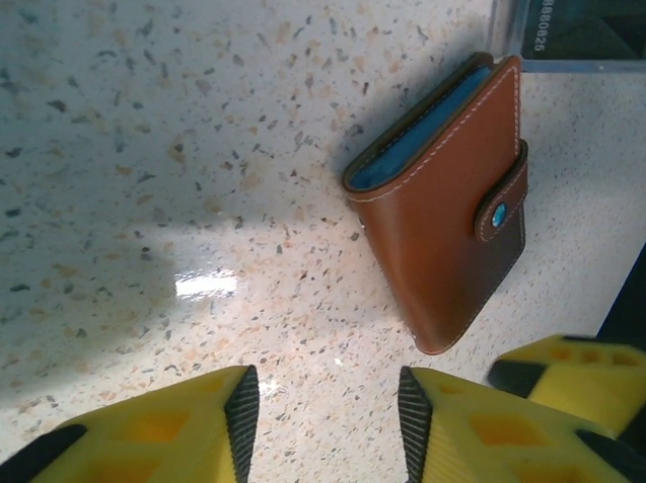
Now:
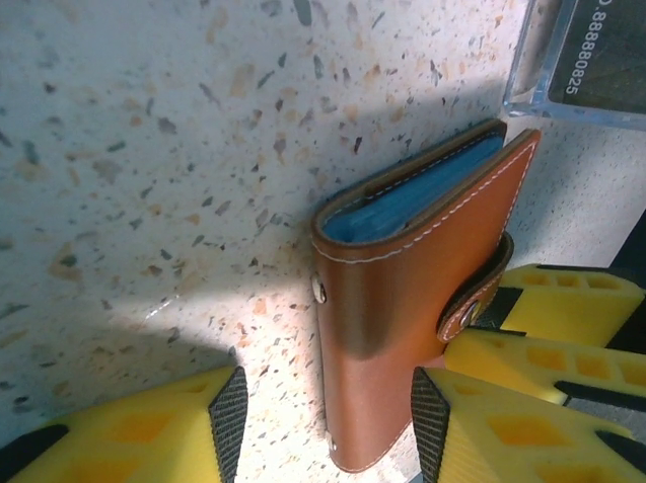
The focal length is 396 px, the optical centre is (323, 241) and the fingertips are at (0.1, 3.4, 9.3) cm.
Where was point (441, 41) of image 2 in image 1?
[424, 10]
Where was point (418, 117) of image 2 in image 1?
[412, 71]
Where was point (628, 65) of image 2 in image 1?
[580, 21]
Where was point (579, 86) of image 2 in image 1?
[545, 44]
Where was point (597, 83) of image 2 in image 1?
[560, 39]
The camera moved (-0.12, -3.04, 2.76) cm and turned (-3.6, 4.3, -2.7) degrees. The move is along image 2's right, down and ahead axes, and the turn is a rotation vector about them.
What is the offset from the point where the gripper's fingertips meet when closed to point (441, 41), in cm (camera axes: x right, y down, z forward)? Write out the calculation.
Same point in image 1: (424, 10)
Lens distortion: small
Without the rotation = (424, 10) rotated by (3.6, -4.3, 2.7) degrees = (408, -16)
Parallax in y = -16 − 41 = -57 px
Pixels from centre = -16 − 241 = -257 px
Depth = (focal length × move down − pixels from centre × move ahead) / parallax = (396 × (-3.04) − (-257) × 2.76) / (-57) = (-1203.84 − (-709.32)) / (-57) = -494.52 / (-57) = 8.7 cm
Right of the camera = (x − centre x) × depth / focal length = (441 − 323) × 8.7 / 396 = 2.6 cm
Down from the camera = (y − centre y) × depth / focal length = (41 − 241) × 8.7 / 396 = -4.4 cm
Offset = (right, down, depth) − fingertips = (2.6, -4.4, 8.7) − (0.1, 3.4, 9.3) = (2.5, -7.8, -0.6) cm
Between the fingers? no
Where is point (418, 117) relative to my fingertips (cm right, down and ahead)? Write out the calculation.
Same point in image 1: (412, 71)
Lens distortion: small
Without the rotation = (412, 71) rotated by (3.6, -4.3, 2.7) degrees = (392, 47)
Parallax in y = 47 − 117 = -70 px
Pixels from centre = 47 − 241 = -194 px
Depth = (focal length × move down − pixels from centre × move ahead) / parallax = (396 × (-3.04) − (-194) × 2.76) / (-70) = (-1203.84 − (-535.44)) / (-70) = -668.4 / (-70) = 9.5 cm
Right of the camera = (x − centre x) × depth / focal length = (418 − 323) × 9.5 / 396 = 2.3 cm
Down from the camera = (y − centre y) × depth / focal length = (117 − 241) × 9.5 / 396 = -3.0 cm
Offset = (right, down, depth) − fingertips = (2.3, -3.0, 9.5) − (0.1, 3.4, 9.3) = (2.2, -6.4, 0.2) cm
Between the fingers? no
